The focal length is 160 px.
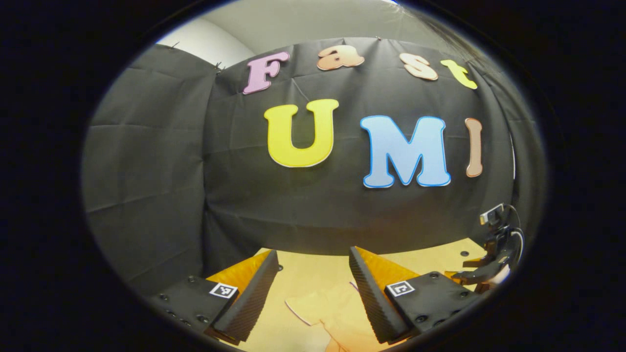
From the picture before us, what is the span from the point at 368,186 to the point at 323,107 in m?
0.304

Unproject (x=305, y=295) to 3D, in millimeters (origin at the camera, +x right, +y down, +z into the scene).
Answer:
(-16, 312, 275)

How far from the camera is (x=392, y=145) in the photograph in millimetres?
399

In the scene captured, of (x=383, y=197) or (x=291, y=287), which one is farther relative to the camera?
(x=383, y=197)

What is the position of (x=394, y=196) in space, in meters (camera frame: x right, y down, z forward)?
(0.250, 0.059, 0.427)

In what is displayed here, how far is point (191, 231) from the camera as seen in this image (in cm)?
46.5

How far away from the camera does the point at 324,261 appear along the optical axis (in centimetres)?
43.2

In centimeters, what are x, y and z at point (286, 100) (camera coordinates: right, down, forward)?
(-9.1, -30.6, 46.7)

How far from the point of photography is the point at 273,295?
0.265m

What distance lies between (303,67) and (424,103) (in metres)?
0.423

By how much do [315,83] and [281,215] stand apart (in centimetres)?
51.8

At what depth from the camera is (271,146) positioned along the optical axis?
1.598ft

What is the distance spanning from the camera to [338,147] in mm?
452

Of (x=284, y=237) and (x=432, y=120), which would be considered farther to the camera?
(x=284, y=237)

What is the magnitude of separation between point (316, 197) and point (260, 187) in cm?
19.2

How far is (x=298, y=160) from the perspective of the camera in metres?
0.471

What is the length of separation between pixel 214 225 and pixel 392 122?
2.598 feet

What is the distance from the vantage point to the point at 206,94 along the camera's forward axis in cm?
48.4

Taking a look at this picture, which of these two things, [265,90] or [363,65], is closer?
[363,65]

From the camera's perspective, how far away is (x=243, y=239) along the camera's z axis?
0.532 metres

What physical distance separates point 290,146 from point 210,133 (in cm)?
38.0
